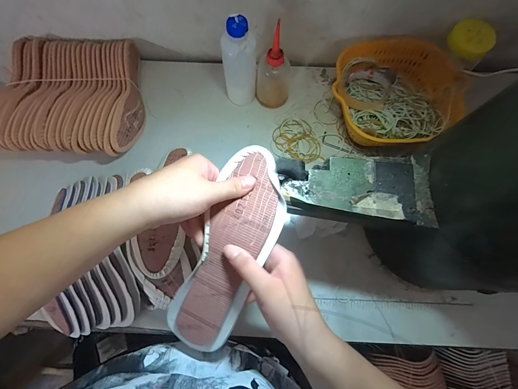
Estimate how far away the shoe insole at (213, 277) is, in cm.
32.1
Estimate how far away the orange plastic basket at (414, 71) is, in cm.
52.2
